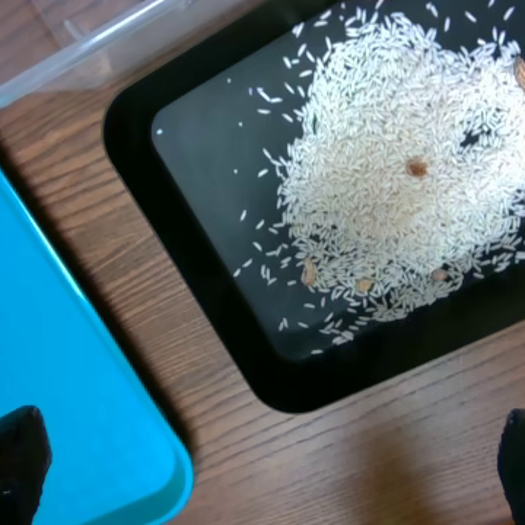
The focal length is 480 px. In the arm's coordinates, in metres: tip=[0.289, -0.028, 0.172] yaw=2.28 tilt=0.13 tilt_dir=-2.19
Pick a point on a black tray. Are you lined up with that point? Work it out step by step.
Black tray: pixel (299, 381)
Where the gripper would land: (283, 227)
Gap right in the picture ≈ 0.011 m
Gap up in the picture ≈ -0.093 m
Picture right, in the arm's axes = (cos(yaw), sin(yaw)) = (cos(2.28), sin(2.28)) = (-0.651, 0.759)
Picture up, in the arm's axes = (-sin(yaw), cos(yaw)) = (-0.759, -0.651)
Move = gap right · picture right + gap up · picture up = 0.011 · (-0.651, 0.759) + (-0.093) · (-0.759, -0.651) = (0.063, 0.069) m
Goal = tip + move = (0.289, -0.028) + (0.063, 0.069) = (0.352, 0.041) m
Length of the move = √(0.063² + 0.069²) = 0.093 m
Lined up (within 0.02 m)? 0.093 ≥ 0.02, so no
